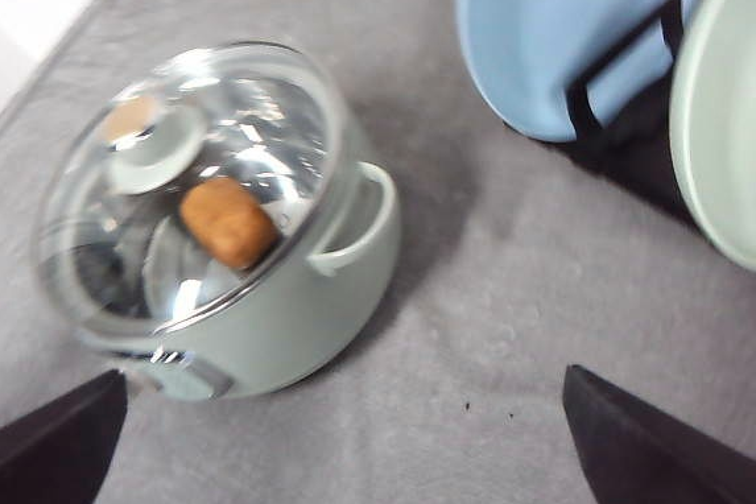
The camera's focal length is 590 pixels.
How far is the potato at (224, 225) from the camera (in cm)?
43.2
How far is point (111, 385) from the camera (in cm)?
10.3
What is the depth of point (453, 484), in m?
0.367
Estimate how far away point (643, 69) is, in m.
0.445
